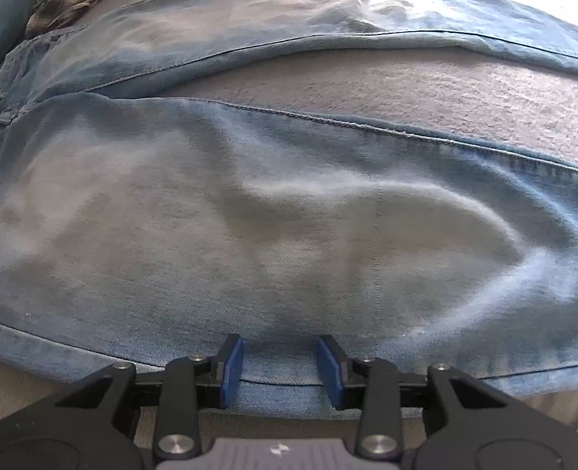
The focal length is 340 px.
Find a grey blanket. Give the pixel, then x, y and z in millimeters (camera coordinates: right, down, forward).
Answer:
(436,96), at (98, -94, 204)

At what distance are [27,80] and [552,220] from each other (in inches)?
18.73

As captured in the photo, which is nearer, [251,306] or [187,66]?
[251,306]

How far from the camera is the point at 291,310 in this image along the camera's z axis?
0.152 m

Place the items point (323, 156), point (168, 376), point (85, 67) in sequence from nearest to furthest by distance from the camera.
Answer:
point (168, 376) → point (323, 156) → point (85, 67)

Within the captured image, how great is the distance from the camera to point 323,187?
0.574ft

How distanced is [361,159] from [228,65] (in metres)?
0.124

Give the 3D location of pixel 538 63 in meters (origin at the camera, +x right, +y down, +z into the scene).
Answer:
(0.222, -0.159, 0.223)

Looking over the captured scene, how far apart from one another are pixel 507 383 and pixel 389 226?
0.320 feet

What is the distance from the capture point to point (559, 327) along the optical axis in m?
0.136

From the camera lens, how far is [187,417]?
0.067 metres

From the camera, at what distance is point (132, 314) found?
0.512 feet

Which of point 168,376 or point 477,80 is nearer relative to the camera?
point 168,376

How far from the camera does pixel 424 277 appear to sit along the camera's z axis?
156 mm

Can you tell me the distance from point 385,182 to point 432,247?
0.041 m

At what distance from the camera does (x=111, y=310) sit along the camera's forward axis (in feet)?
0.516

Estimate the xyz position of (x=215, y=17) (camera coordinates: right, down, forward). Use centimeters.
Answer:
(-6.4, -20.0, 26.7)

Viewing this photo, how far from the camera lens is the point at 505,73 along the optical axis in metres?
0.215
